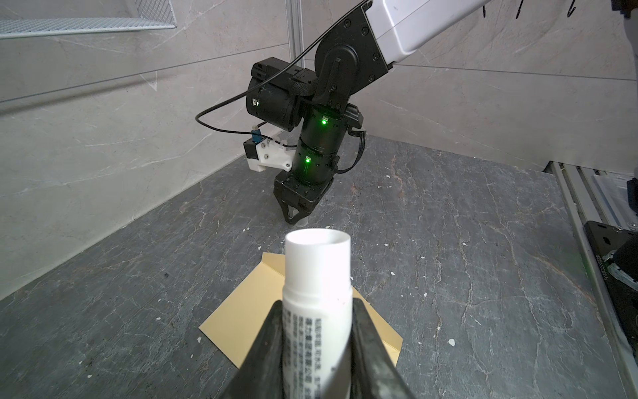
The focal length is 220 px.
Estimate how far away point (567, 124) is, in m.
0.490
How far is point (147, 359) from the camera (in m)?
0.257
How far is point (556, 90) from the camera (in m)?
0.474
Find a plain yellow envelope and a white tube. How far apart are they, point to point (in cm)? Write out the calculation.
Plain yellow envelope: pixel (231, 327), depth ~ 27.9 cm
White tube: pixel (317, 288), depth ~ 6.9 cm
Gap in the image plane ~ 17.3 cm
Depth gap = 27.9 - 6.9 = 21.0 cm
Distance = sqrt(gap in the image plane**2 + depth gap**2) = sqrt(17.3**2 + 21.0**2) = 27.2 cm
